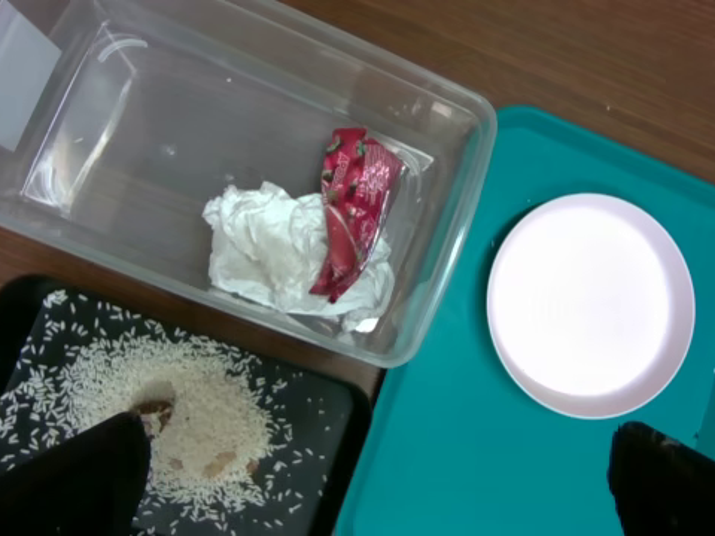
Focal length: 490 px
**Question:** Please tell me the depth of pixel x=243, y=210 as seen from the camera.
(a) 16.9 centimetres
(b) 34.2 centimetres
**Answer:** b

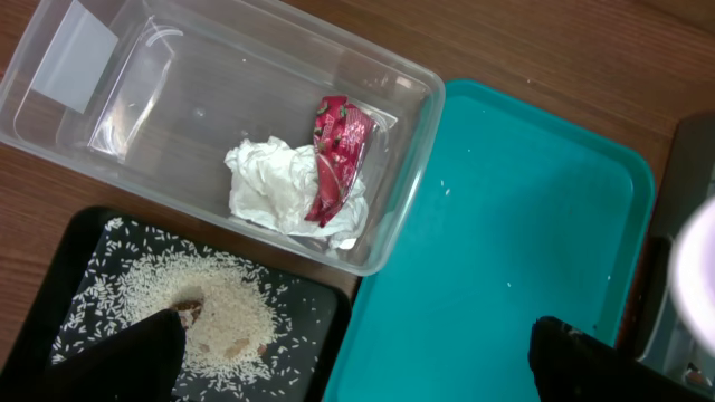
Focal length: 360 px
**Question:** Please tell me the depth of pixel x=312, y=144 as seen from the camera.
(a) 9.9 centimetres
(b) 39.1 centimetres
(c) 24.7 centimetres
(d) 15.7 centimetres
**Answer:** b

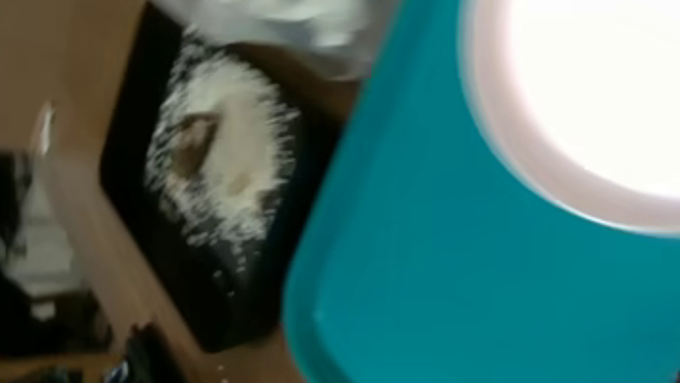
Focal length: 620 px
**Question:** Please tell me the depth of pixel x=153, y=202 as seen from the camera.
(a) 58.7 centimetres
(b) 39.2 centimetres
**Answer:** a

